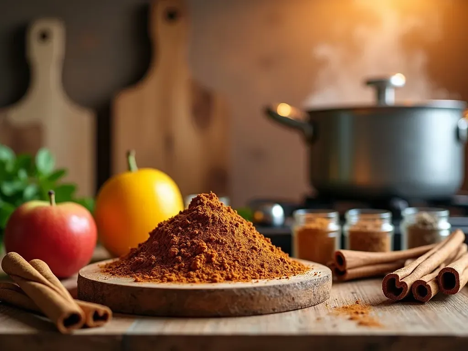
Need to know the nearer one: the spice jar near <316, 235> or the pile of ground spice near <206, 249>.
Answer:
The pile of ground spice
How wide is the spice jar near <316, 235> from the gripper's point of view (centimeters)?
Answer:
4.8cm
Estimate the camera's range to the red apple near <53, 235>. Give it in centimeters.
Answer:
78.4cm
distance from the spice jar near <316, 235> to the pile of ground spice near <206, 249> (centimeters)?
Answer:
16.5cm
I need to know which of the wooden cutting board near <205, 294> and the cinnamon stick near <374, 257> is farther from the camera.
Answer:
The cinnamon stick
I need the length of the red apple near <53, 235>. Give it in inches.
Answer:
3.1in
